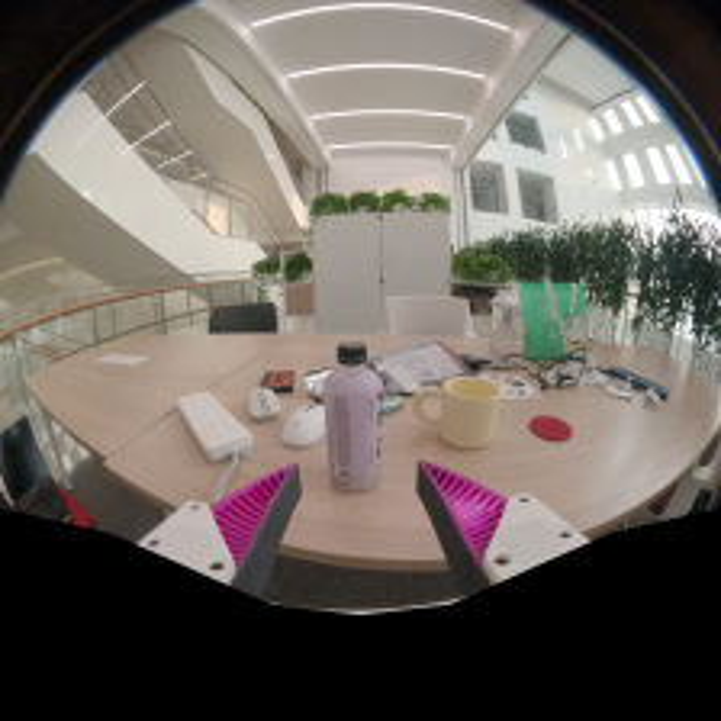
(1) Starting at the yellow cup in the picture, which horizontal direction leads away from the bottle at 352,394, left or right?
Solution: right
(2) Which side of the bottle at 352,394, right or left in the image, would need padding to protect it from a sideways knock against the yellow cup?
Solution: right
